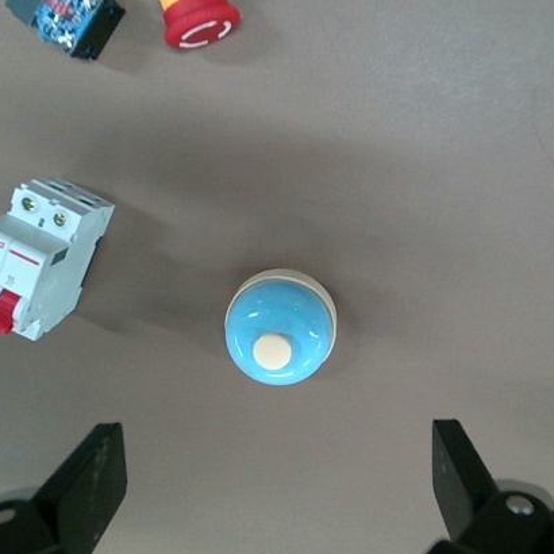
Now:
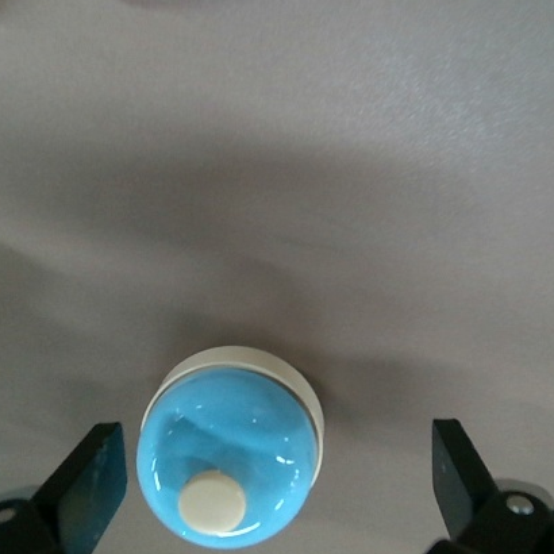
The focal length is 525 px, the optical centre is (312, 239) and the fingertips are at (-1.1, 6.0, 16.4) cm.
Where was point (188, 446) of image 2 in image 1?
[256, 321]
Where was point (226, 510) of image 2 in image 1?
[280, 355]
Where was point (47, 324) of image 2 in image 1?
[165, 258]
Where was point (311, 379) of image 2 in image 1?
[328, 288]
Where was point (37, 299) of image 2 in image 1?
[158, 242]
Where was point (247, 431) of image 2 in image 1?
[290, 315]
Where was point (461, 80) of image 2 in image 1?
[414, 101]
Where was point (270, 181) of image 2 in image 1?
[300, 166]
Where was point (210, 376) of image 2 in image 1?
[267, 284]
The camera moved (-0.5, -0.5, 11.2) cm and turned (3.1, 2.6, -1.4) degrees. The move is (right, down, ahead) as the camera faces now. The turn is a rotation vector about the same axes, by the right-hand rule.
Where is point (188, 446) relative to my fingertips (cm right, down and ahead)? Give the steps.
Same point in image 1: (256, 321)
Lens distortion: small
With the camera's turn undone = (256, 321) rotated by (-3.1, -2.6, 1.4) degrees = (229, 349)
Parallax in y = 349 - 446 = -97 px
Pixels from centre = 349 - 239 = 110 px
Depth = (focal length · move down - pixels from centre · move ahead) / parallax = (525 · (-0.5) - 110 · 11.2) / (-97) = (-262.5 - 1232) / (-97) = -1494.5 / (-97) = 15.4 cm
Right of the camera = (x - centre x) · depth / focal length = (188 - 312) · 15.4 / 525 = -3.6 cm
Down from the camera = (y - centre y) · depth / focal length = (446 - 239) · 15.4 / 525 = 6.1 cm
From the fingertips = (right, down, depth) - fingertips = (-3.6, 6.1, 15.4) - (-1.1, 6.0, 16.4) = (-2.5, 0.1, -1.0) cm
Would the fingertips close on that exact spot? maybe
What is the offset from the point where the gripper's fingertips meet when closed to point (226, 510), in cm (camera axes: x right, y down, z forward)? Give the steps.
Same point in image 1: (280, 355)
Lens distortion: small
With the camera's turn undone = (280, 355) rotated by (-3.1, -2.6, 1.4) degrees = (252, 385)
Parallax in y = 385 - 510 = -125 px
Pixels from centre = 385 - 239 = 146 px
Depth = (focal length · move down - pixels from centre · move ahead) / parallax = (525 · (-0.5) - 146 · 11.2) / (-125) = (-262.5 - 1635.2) / (-125) = -1897.7 / (-125) = 15.2 cm
Right of the camera = (x - centre x) · depth / focal length = (226 - 312) · 15.2 / 525 = -2.5 cm
Down from the camera = (y - centre y) · depth / focal length = (510 - 239) · 15.2 / 525 = 7.8 cm
From the fingertips = (right, down, depth) - fingertips = (-2.5, 7.8, 15.2) - (-1.1, 6.0, 16.4) = (-1.4, 1.8, -1.2) cm
Would the fingertips close on that exact spot? maybe
